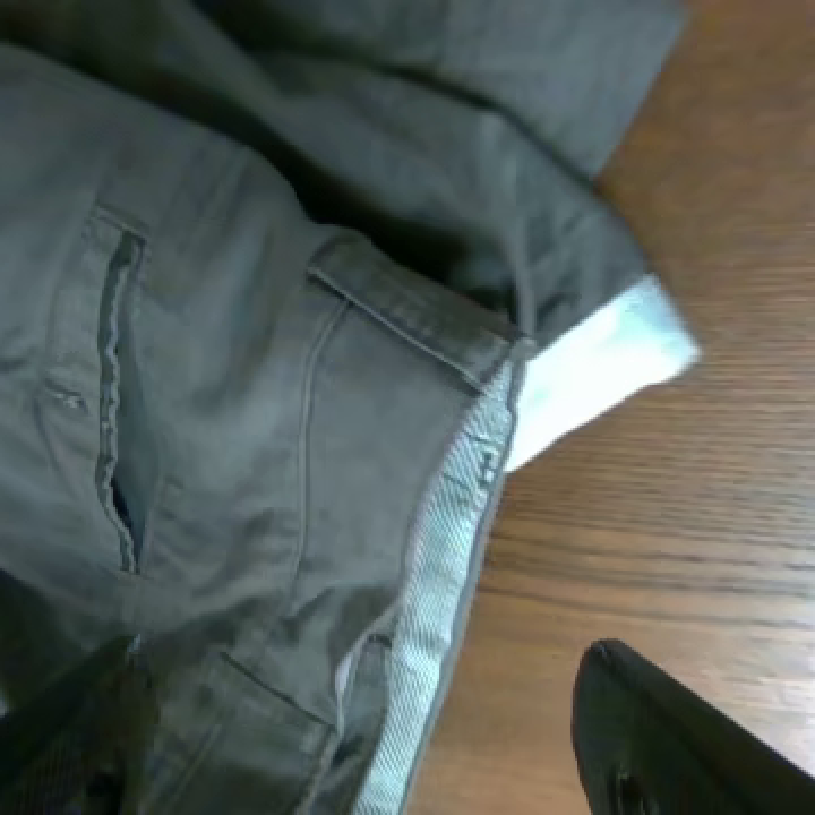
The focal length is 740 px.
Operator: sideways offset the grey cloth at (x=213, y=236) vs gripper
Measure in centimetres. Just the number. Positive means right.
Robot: -4.1
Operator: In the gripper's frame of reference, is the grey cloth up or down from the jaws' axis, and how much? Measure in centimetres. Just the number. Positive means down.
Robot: -3.0
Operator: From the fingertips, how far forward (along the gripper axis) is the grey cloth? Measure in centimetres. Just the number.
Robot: 12.6
